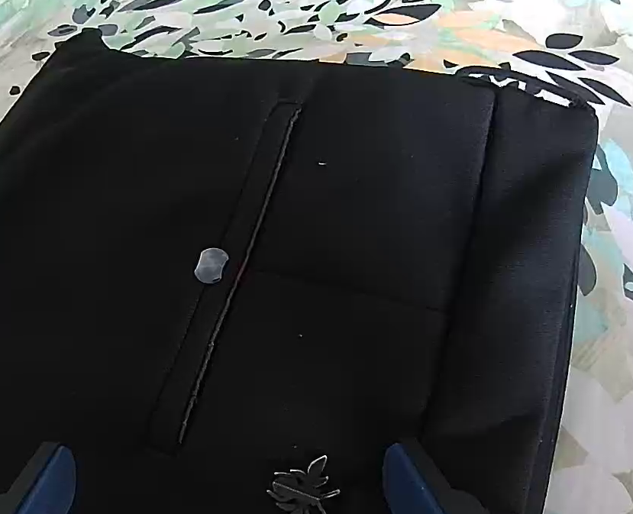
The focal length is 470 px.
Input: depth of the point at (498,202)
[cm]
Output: 13.5 centimeters.
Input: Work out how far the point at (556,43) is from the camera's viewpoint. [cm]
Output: 27.3 centimeters.
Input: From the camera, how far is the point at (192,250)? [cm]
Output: 15.0 centimeters.
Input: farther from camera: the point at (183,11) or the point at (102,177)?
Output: The point at (183,11).
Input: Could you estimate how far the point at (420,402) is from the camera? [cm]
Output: 11.9 centimeters.
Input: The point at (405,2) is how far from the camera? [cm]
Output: 31.5 centimeters.
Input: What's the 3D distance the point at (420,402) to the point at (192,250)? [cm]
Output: 8.5 centimeters.
